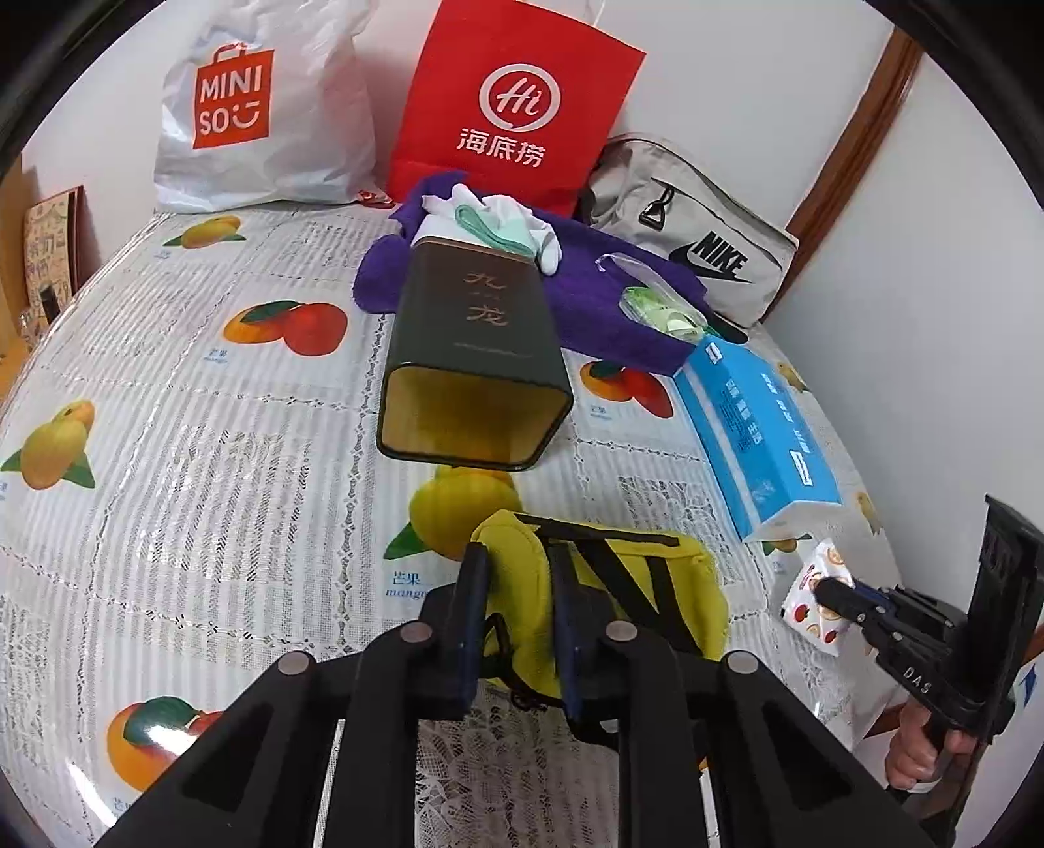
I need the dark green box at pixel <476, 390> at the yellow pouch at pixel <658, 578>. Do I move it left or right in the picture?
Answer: right
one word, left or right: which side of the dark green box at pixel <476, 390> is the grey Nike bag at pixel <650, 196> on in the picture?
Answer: right
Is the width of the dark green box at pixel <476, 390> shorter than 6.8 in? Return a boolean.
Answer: true
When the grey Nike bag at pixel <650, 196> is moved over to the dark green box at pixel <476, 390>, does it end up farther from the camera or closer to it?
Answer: closer
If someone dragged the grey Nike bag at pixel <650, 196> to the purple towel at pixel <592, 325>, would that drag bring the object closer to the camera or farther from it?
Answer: closer
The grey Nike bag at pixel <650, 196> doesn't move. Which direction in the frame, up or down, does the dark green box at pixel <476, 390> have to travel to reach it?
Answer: up
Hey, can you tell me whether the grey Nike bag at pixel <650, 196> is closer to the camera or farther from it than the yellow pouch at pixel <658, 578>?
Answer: farther
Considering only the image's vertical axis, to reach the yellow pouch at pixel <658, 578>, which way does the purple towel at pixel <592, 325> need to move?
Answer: down
